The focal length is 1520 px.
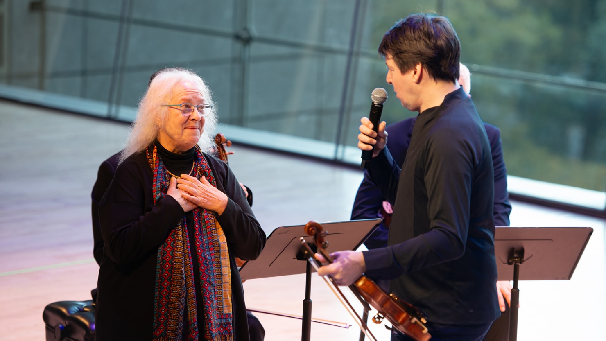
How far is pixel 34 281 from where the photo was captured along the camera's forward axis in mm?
8885

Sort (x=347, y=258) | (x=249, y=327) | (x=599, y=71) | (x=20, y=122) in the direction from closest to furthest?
(x=347, y=258)
(x=249, y=327)
(x=20, y=122)
(x=599, y=71)

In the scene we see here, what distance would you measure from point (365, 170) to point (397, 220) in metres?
1.27

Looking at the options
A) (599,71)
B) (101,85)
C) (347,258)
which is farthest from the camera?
(599,71)

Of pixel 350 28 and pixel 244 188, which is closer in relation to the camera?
pixel 244 188

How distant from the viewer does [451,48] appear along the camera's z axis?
3994 mm

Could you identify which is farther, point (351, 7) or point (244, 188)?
point (351, 7)

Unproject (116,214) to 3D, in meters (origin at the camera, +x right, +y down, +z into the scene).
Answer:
(-0.57, 0.13, 4.65)

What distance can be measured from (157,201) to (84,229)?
6.28m

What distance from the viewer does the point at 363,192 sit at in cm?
626

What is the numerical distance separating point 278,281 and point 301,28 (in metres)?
18.3

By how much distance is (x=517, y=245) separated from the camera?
5312mm

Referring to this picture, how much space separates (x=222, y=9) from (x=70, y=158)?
11435 millimetres

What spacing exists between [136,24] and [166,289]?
19330 millimetres

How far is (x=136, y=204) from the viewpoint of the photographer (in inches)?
186

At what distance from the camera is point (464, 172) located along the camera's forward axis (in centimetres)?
382

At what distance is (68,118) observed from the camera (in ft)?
63.1

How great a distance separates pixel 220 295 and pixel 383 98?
81 cm

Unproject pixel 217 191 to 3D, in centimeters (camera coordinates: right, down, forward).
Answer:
(-27, 7, 488)

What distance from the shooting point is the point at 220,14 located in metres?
26.1

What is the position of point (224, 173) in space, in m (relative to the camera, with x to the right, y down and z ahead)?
(-0.27, 0.01, 5.17)

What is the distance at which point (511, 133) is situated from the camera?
149 ft

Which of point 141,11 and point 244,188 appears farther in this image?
point 141,11
